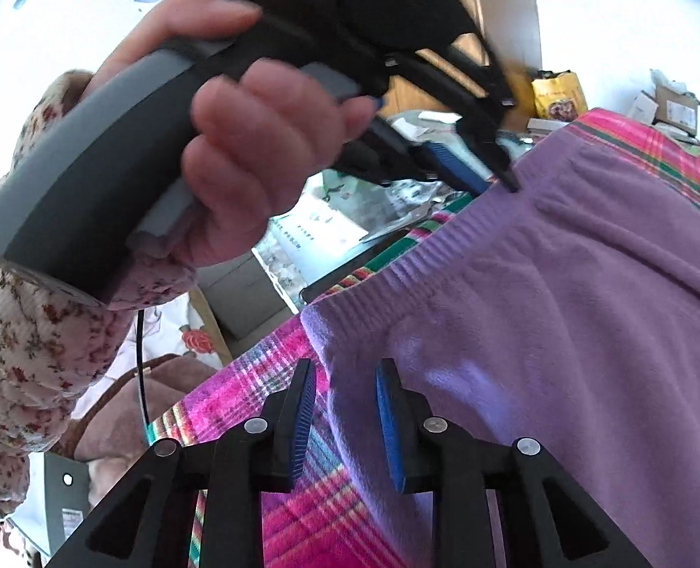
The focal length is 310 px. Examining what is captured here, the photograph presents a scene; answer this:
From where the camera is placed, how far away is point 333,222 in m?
0.42

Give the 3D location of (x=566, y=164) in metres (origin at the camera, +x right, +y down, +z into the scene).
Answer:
(0.170, -0.095, 0.184)

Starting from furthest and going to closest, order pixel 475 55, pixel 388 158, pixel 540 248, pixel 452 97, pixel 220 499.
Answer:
pixel 475 55 → pixel 388 158 → pixel 540 248 → pixel 452 97 → pixel 220 499

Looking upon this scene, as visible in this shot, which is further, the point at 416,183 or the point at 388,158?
the point at 416,183

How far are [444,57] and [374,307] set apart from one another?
0.423 feet

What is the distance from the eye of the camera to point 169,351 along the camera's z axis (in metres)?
0.60

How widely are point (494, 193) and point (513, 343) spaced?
3.96 inches

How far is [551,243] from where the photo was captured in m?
0.15

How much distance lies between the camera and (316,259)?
1.260ft

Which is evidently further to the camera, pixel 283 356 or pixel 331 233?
pixel 331 233

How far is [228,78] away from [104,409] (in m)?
0.46

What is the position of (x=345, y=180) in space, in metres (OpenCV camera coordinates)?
(-0.007, -0.184, 0.521)

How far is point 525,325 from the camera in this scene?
0.417 feet

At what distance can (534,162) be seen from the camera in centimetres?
18.7

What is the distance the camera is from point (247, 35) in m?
0.07

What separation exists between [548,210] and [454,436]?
0.537ft

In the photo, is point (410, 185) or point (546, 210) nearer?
point (546, 210)

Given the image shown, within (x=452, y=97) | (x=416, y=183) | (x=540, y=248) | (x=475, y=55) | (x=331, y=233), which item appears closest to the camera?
(x=452, y=97)

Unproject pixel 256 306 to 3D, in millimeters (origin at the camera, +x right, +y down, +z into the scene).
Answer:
(-364, 88, 1154)

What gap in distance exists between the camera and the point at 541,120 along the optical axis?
3.111ft

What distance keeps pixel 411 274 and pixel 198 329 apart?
0.67 meters

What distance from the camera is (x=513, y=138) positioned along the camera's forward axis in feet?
1.70

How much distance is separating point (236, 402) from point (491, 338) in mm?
131
